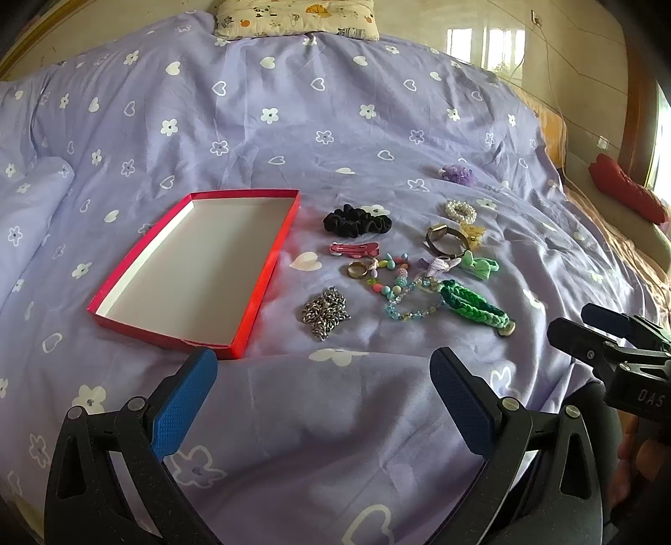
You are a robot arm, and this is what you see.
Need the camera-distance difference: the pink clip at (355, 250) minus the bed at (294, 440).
0.166 metres

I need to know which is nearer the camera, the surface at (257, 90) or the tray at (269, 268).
the tray at (269, 268)

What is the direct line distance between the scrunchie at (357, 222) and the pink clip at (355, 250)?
0.043 metres

